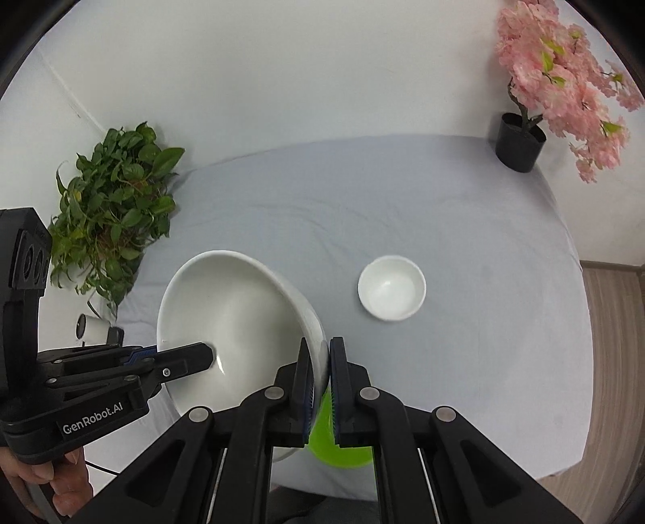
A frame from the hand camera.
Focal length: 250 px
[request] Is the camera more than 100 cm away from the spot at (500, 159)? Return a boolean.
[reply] False
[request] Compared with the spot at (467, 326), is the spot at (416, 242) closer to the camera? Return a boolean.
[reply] False
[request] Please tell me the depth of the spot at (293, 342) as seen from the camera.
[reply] 15.2 cm.
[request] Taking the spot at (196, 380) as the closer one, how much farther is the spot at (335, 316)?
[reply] 33.5 cm.
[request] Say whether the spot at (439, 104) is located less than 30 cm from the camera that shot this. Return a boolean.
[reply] False
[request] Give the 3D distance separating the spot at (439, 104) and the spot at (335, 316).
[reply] 68.5 cm.
